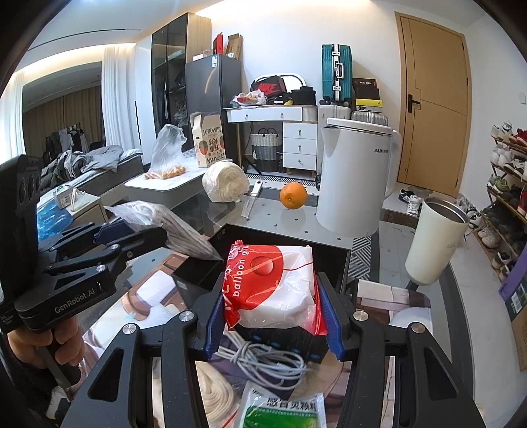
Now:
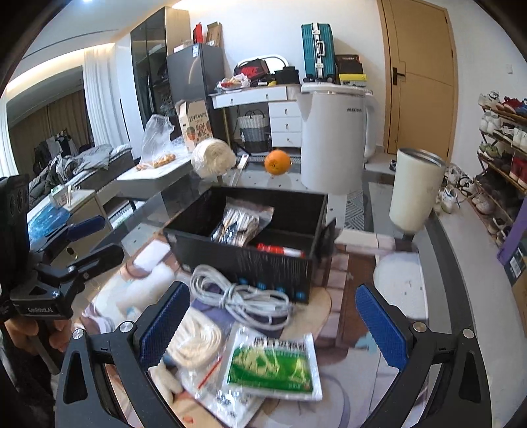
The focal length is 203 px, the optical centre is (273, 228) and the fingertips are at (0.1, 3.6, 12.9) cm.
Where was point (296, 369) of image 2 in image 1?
[306, 427]
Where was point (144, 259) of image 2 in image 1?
[147, 291]
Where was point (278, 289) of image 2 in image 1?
[293, 350]
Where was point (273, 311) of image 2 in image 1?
[286, 375]
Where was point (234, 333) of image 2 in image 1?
[247, 392]
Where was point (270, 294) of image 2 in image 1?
[284, 353]
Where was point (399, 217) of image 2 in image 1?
[416, 270]
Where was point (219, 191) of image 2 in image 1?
[233, 230]
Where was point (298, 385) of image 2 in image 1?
out of view
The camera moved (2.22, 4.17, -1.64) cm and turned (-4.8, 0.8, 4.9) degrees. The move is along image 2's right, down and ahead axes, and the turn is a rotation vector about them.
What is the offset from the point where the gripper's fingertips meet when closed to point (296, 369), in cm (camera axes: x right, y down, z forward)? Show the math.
In image 1: (306, 427)
Lens distortion: too large to triangulate
Depth by eye: about 13.5 cm
Right of the camera: about 1.9 cm
Down from the camera: about 11.5 cm
From the fingertips = (right, down, depth) - fingertips = (1.9, 11.5, 13.5) - (0.1, 3.6, 12.9) = (1.8, 7.9, 0.6) cm
Between the fingers? no
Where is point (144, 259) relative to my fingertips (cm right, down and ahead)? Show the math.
In image 1: (147, 291)
Lens distortion: too large to triangulate
Depth by eye: about 28.1 cm
Right of the camera: about -21.2 cm
Down from the camera: about 5.2 cm
From the fingertips = (right, down, depth) - fingertips = (-21.2, 5.2, 28.1) - (0.1, 3.6, 12.9) = (-21.3, 1.6, 15.2) cm
Between the fingers? no
